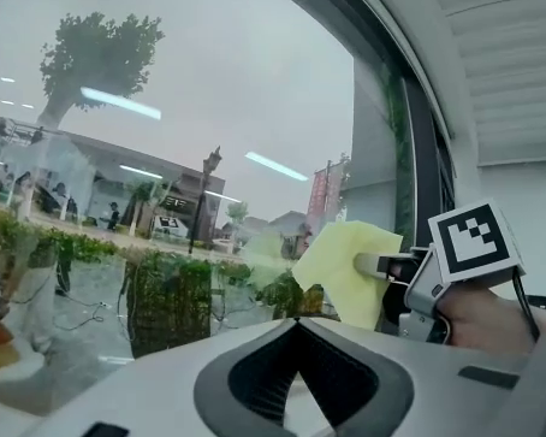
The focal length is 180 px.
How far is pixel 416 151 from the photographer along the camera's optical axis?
777 mm

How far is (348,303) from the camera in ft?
0.73

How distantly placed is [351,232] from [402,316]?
13.8 centimetres

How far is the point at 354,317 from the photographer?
212 millimetres

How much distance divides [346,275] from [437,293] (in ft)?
0.44

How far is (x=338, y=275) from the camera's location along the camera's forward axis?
0.811 ft

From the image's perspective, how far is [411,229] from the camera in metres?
0.71

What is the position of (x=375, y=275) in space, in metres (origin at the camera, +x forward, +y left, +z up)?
(0.197, -0.128, -0.070)

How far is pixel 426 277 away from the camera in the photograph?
127 millimetres

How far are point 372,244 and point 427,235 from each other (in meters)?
0.70

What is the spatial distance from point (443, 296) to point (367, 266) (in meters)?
0.11

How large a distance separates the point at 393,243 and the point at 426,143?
0.95 m

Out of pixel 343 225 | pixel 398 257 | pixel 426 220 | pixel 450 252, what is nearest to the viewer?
pixel 450 252

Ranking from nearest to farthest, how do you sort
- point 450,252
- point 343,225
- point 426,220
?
point 450,252 → point 343,225 → point 426,220

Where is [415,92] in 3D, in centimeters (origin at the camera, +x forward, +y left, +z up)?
(83.8, -88.6, 84.2)

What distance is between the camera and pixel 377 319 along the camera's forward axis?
0.20 meters

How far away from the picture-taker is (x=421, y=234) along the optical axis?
0.68 metres

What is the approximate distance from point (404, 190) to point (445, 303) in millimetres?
867

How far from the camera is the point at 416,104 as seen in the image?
2.688ft

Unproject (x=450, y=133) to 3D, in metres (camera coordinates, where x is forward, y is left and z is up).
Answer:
(1.196, -1.669, 0.872)

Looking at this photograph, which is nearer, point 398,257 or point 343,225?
point 398,257

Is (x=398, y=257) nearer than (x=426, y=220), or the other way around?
(x=398, y=257)

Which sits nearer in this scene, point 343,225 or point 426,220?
point 343,225
